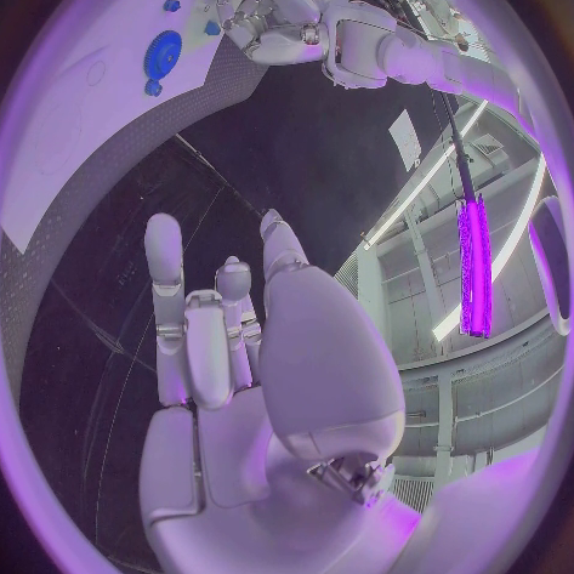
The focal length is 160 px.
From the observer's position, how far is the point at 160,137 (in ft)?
0.72

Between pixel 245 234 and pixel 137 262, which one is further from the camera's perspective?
pixel 245 234

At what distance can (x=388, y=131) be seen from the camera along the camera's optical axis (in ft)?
2.48

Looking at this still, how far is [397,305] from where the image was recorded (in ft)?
7.95

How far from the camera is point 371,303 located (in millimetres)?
2141

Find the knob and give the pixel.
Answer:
(162, 51)

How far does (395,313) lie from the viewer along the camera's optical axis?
241.6 centimetres

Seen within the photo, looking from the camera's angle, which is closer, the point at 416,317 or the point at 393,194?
the point at 393,194

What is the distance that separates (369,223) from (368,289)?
1.24 m

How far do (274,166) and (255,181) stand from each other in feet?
0.44

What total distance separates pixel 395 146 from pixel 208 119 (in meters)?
1.17

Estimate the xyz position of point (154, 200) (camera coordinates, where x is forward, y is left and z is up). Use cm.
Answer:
(58.3, 62.7, 33.0)

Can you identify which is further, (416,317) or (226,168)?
(416,317)

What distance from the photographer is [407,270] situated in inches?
92.83

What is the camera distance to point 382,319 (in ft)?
7.56

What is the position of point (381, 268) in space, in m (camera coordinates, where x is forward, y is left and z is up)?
(2.641, -1.691, 0.260)

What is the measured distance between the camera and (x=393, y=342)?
227.9 centimetres

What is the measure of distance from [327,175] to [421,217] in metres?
2.73
